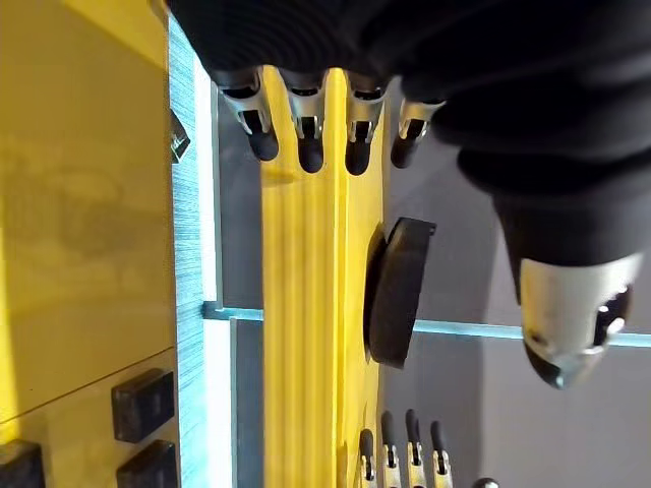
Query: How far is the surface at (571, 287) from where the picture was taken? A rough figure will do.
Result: The surface at (571, 287) sits about 7 cm away.
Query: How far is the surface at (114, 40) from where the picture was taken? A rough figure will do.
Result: The surface at (114, 40) sits about 50 cm away.
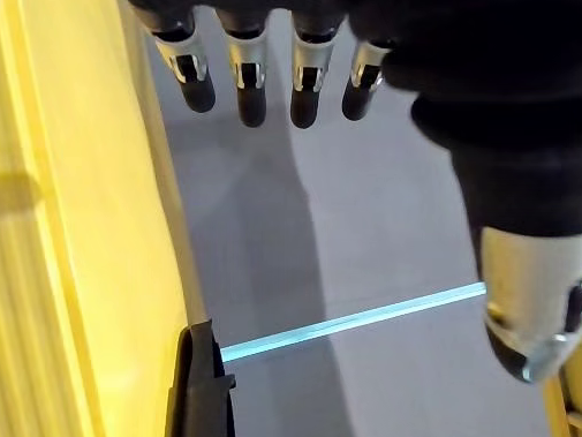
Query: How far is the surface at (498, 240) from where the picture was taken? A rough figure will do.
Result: The surface at (498, 240) sits about 7 cm away.
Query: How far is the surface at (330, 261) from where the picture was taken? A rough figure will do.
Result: The surface at (330, 261) sits about 84 cm away.
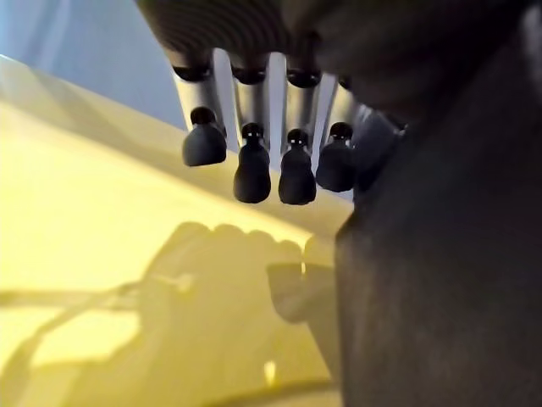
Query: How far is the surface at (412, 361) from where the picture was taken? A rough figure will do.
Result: The surface at (412, 361) sits about 6 cm away.
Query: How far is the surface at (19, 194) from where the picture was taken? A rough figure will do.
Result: The surface at (19, 194) sits about 14 cm away.
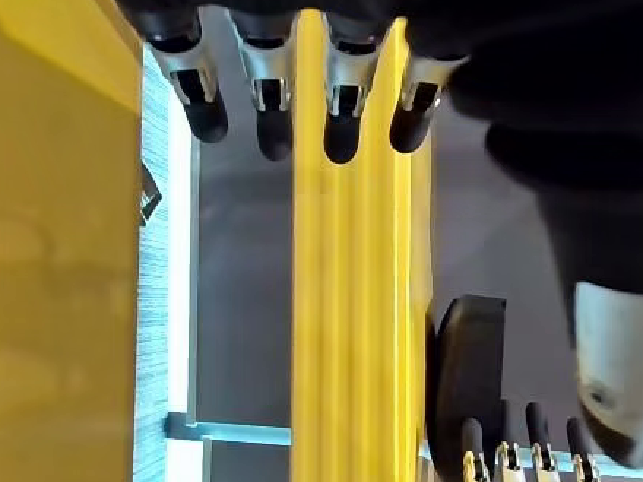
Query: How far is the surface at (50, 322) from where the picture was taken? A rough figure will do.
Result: The surface at (50, 322) sits about 53 cm away.
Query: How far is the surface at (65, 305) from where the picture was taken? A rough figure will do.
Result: The surface at (65, 305) sits about 55 cm away.
